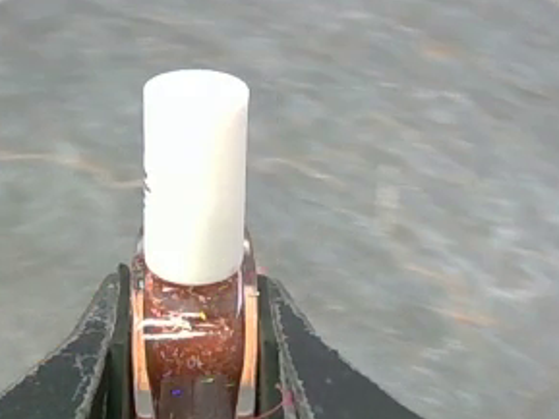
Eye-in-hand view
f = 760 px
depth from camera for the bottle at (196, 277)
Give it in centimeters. Approx. 11.8 centimeters
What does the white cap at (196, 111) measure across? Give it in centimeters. Approx. 1.5 centimeters
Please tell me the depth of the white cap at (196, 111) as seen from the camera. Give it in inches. Approx. 4.1 inches
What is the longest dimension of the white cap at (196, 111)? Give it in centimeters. Approx. 3.3 centimeters
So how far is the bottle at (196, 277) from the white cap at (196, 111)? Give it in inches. Approx. 1.1 inches
